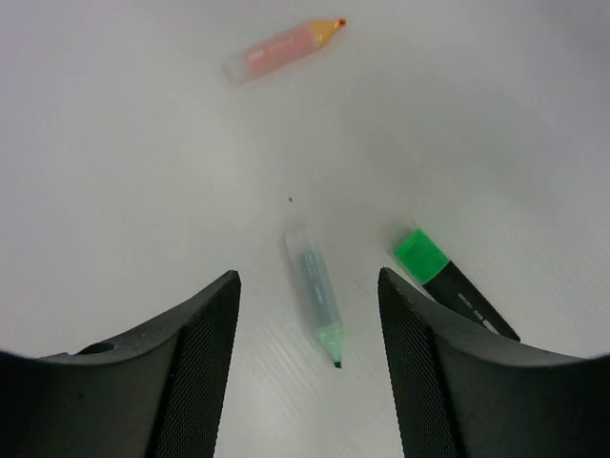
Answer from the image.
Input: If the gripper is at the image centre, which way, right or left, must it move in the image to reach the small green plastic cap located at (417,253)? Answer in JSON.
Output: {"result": "right"}
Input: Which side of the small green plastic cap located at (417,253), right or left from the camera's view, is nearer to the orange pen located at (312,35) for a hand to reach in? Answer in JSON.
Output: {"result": "left"}
